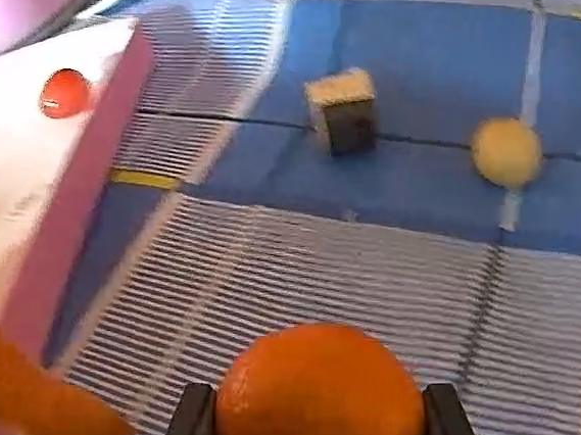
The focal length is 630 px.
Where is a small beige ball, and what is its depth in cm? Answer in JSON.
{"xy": [507, 153], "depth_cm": 22.3}
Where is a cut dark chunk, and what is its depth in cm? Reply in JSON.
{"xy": [344, 109], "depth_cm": 24.4}
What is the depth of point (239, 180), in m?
0.264
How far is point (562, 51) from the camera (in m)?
0.277
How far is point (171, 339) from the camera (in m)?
0.210
